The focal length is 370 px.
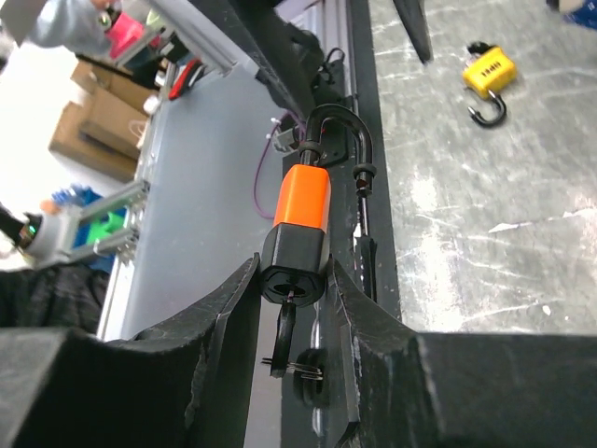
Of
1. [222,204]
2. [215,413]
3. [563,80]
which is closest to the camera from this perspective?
[215,413]

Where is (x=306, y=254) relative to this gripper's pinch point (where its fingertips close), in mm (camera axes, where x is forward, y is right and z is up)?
(-30, 6, 8)

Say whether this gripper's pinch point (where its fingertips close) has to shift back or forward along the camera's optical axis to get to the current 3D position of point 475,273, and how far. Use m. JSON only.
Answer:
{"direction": "forward", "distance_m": 0.217}

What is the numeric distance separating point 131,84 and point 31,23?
1.767 meters

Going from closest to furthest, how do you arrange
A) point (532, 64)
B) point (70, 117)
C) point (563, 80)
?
1. point (563, 80)
2. point (532, 64)
3. point (70, 117)

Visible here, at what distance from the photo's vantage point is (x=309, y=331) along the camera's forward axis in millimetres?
444

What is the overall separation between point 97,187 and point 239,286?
2.543m

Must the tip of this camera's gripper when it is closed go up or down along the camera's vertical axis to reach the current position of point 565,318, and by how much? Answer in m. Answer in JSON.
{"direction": "down", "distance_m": 0.064}

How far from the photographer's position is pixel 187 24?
700 mm

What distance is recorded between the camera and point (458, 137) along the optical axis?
434mm

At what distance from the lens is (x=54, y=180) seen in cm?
209.9

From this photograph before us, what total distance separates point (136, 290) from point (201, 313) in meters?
0.681

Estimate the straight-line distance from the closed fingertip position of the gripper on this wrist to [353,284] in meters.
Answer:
0.043

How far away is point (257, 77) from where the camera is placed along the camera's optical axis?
0.493 meters

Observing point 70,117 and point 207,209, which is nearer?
point 207,209

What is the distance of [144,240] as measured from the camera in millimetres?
747

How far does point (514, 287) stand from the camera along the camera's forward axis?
342 mm

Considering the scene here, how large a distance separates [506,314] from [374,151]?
0.262 m

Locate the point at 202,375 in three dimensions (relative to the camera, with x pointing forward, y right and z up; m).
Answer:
(0.061, -0.017, -0.026)

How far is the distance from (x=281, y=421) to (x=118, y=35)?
1.395m

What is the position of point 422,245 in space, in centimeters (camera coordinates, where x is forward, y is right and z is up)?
(41.0, 13.1, -2.6)

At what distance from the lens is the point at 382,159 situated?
48.8 centimetres

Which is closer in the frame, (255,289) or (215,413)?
(215,413)

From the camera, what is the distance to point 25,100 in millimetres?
2079

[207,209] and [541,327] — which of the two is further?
[207,209]

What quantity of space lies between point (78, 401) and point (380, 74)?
58.4 centimetres

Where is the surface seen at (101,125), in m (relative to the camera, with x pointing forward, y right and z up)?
(2.128, -1.194, 0.564)
